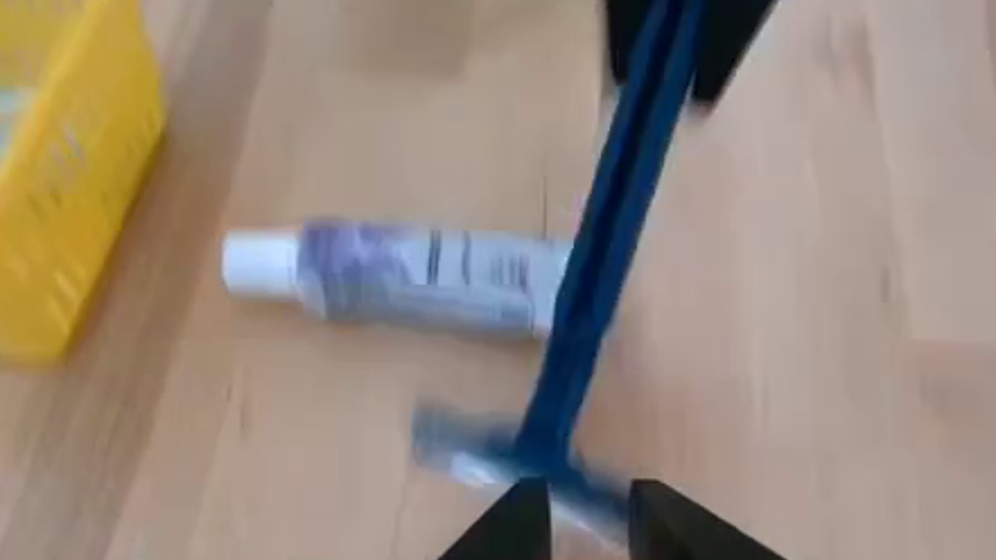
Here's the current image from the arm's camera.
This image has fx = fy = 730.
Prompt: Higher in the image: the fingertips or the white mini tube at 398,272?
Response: In the image, the white mini tube at 398,272 appears higher than the fingertips.

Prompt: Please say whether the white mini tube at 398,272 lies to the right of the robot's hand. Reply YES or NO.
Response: NO

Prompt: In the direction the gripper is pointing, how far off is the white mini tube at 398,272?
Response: It's 9.0 cm.

